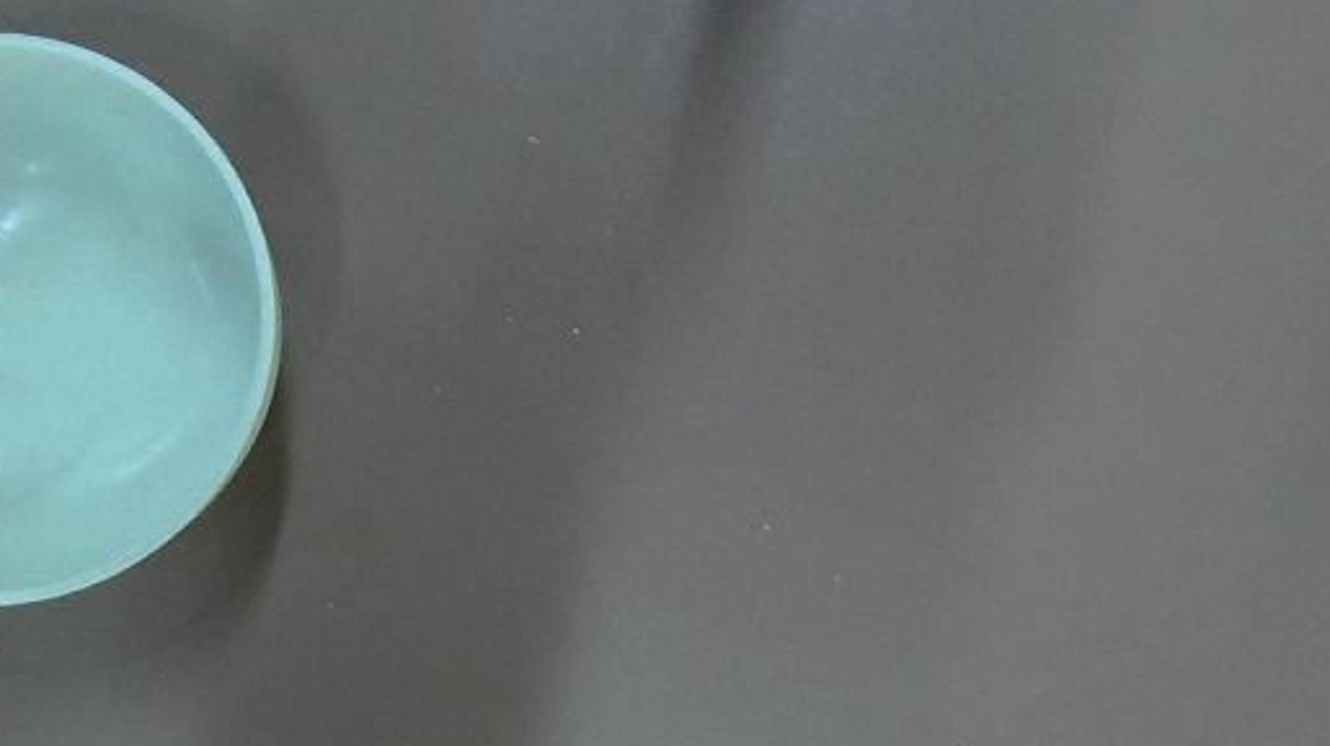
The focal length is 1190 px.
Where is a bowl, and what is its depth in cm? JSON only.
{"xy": [50, 316], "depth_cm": 33.2}
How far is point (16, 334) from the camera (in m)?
0.33
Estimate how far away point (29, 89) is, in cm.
29.5
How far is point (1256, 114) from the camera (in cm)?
34.0
